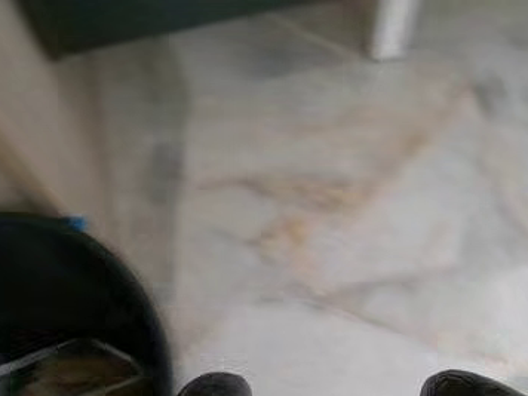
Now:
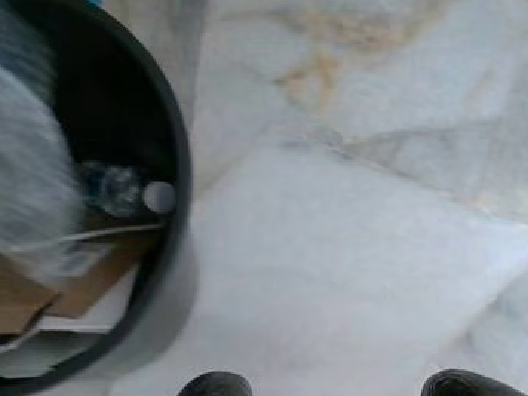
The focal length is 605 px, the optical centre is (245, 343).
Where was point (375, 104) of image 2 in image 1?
[341, 258]
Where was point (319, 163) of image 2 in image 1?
[294, 315]
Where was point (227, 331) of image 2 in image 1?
out of view
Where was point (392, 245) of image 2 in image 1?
[367, 387]
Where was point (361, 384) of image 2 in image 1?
out of view
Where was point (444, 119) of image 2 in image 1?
[405, 268]
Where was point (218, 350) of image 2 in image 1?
out of view
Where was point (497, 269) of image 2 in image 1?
out of view
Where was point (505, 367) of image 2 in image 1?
out of view
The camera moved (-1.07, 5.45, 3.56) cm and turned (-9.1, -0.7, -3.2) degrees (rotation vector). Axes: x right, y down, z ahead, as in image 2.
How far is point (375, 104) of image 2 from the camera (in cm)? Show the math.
Match in image 1: (341, 258)
Lens distortion: small
Corrected for the turn = (341, 258) rotated by (9.1, 0.7, 3.2) degrees = (360, 163)
Shift in y = 163 - 104 = 59 px
Pixels from centre = 163 - 343 = -180 px
Depth = (focal length * move down - pixels from centre * move ahead) / shift = (605 * 5.45 - (-180) * 3.56) / 59 = (3297.25 - (-640.8)) / 59 = 3938.05 / 59 = 66.7 cm
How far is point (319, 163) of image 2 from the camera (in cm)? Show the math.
Match in image 1: (294, 315)
Lens distortion: small
Corrected for the turn = (294, 315) rotated by (9.1, 0.7, 3.2) degrees = (307, 220)
Shift in y = 220 - 163 = 57 px
Pixels from centre = 220 - 343 = -123 px
Depth = (focal length * move down - pixels from centre * move ahead) / shift = (605 * 5.45 - (-123) * 3.56) / 57 = (3297.25 - (-437.88)) / 57 = 3735.13 / 57 = 65.5 cm
